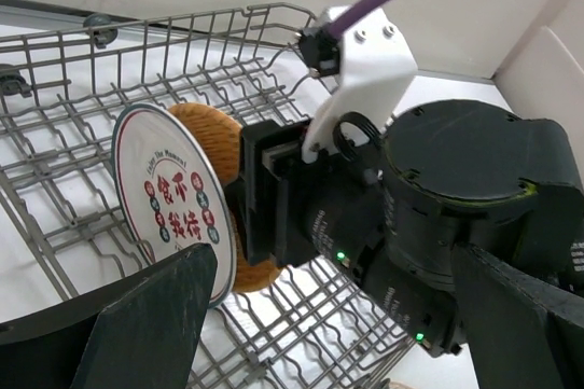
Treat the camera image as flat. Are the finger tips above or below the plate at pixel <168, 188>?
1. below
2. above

1

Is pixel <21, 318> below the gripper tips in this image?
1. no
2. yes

2

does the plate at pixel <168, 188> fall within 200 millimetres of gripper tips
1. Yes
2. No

2

